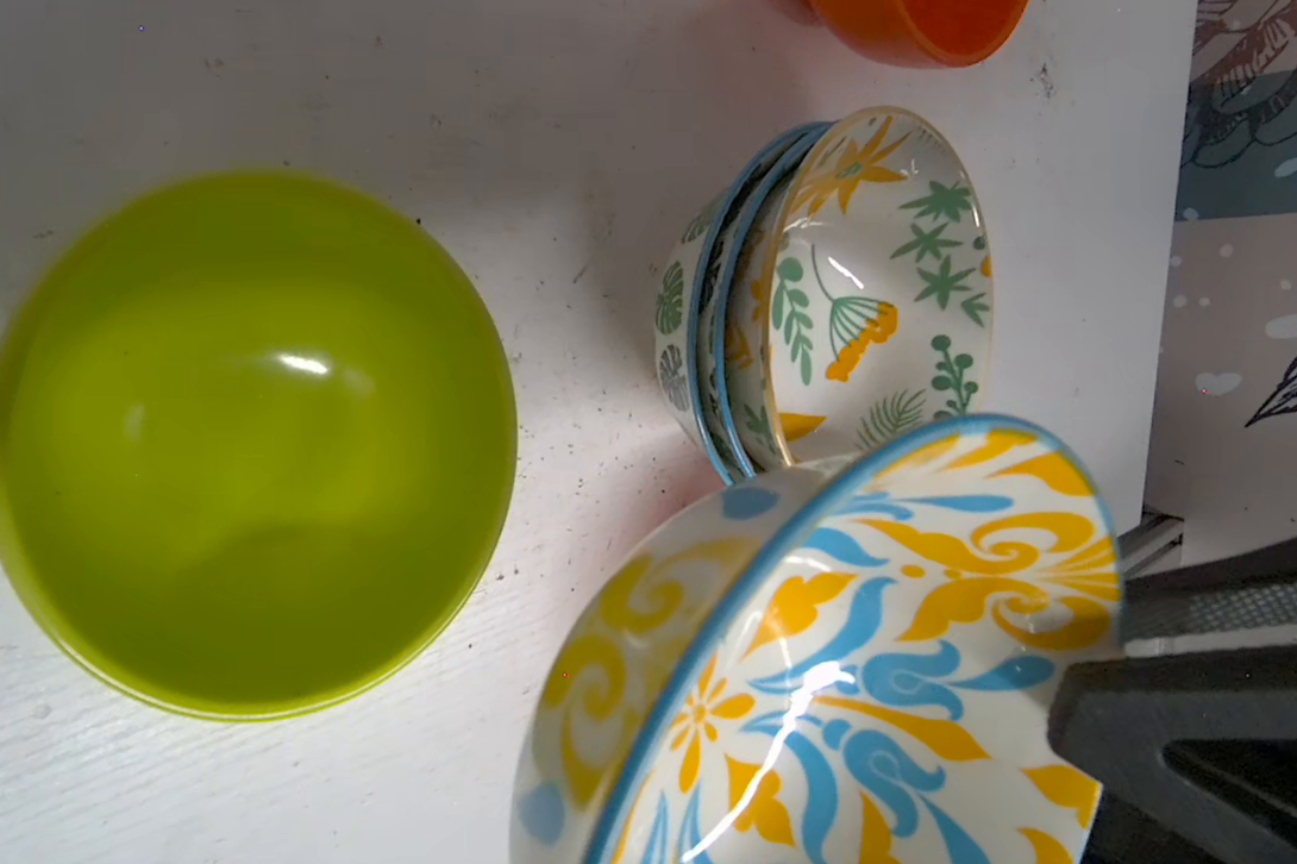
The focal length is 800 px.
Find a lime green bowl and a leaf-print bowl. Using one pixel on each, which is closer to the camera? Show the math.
Lime green bowl: pixel (249, 401), depth ≈ 21.0 cm
Leaf-print bowl: pixel (788, 778), depth ≈ 16.0 cm
Comparison: 16.0 < 21.0
Answer: leaf-print bowl
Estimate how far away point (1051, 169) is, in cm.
44.1
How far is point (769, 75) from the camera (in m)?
0.310
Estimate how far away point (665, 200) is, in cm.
29.1
